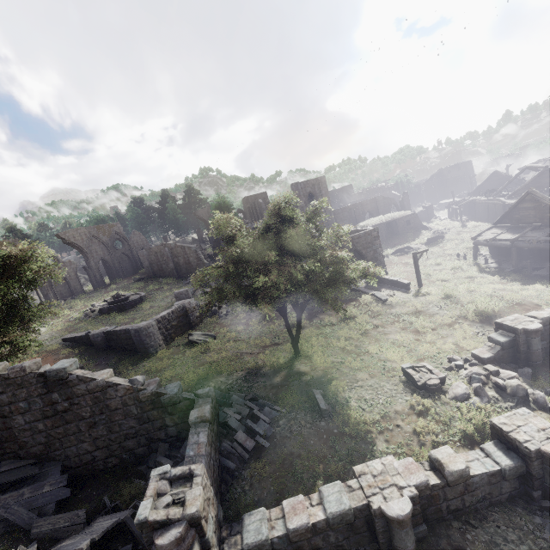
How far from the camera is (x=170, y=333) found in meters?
22.5

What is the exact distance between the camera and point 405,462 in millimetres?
7984

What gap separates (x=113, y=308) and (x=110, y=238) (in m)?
21.6

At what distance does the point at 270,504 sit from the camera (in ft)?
29.3

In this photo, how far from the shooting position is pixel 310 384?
1432 centimetres

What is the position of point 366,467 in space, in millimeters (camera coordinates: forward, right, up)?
(8172, 2720, -5708)

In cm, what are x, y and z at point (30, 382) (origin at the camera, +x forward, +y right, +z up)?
(1034, -920, -406)

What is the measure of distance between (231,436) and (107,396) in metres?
5.17

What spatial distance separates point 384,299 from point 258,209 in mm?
38756

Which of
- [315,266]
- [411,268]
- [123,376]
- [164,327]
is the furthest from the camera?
[411,268]

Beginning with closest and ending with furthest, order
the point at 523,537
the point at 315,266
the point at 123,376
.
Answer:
1. the point at 523,537
2. the point at 315,266
3. the point at 123,376

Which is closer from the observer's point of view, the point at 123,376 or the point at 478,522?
the point at 478,522

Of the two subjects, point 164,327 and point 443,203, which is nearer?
point 164,327

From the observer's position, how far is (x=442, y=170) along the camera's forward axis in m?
79.9

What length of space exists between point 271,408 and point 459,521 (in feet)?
24.9

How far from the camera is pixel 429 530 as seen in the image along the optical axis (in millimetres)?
7613

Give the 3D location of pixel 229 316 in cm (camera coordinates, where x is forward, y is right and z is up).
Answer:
(2584, -432, -392)

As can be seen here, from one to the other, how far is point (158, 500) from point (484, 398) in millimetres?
12404

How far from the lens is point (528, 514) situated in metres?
7.59

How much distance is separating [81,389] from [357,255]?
2853cm

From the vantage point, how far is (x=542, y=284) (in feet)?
68.2

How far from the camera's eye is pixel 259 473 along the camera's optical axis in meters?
10.1

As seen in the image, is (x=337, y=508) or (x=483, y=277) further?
(x=483, y=277)
